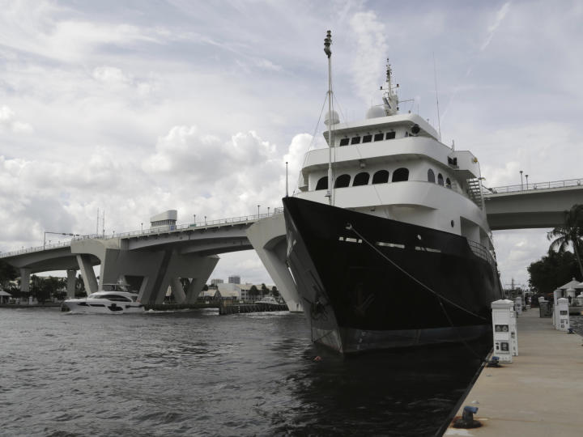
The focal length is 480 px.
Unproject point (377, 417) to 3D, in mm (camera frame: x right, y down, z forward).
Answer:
(1465, 3388, 8300)

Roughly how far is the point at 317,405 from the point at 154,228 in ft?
196

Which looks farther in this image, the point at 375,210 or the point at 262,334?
the point at 262,334

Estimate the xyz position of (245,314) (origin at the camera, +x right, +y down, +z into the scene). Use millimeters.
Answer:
(-6105, 12766, 64293)

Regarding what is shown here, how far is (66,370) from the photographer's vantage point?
13.7 meters

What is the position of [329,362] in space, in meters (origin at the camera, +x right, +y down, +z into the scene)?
(1.12, 4.19, 14.17)

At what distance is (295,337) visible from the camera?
24.4 meters

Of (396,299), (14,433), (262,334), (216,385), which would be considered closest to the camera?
(14,433)

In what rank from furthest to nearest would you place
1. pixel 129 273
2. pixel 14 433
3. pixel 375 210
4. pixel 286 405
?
1. pixel 129 273
2. pixel 375 210
3. pixel 286 405
4. pixel 14 433

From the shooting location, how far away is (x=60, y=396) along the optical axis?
10.2 meters

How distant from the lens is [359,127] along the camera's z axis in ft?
68.1

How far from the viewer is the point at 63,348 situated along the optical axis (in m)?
19.4

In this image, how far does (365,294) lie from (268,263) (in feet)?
108

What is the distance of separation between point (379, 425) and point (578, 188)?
43171mm

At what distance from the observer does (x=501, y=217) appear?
158 feet

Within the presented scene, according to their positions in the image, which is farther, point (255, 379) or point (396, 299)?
point (396, 299)

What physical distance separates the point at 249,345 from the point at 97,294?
134ft

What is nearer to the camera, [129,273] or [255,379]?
[255,379]

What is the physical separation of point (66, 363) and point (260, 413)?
918cm

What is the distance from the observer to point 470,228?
21249 mm

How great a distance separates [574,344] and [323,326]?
7460mm

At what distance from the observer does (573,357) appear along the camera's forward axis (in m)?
11.6

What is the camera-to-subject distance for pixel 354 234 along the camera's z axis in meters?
13.4
